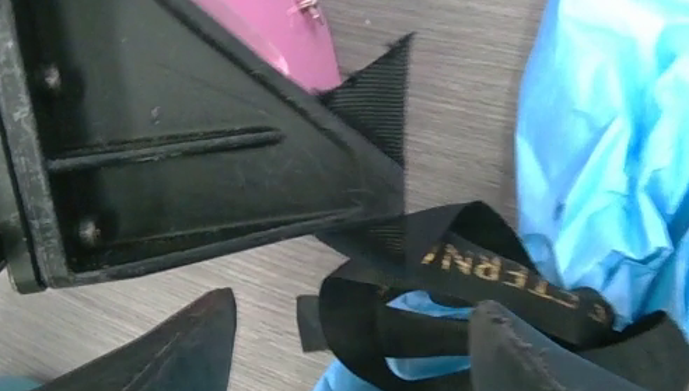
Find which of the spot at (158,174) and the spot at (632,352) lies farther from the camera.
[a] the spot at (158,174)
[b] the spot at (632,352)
[b]
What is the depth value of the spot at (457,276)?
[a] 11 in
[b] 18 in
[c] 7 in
[c]
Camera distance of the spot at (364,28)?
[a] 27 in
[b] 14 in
[b]
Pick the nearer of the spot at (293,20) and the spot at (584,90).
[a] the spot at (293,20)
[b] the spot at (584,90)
[b]
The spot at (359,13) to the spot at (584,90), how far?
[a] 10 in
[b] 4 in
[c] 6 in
[c]
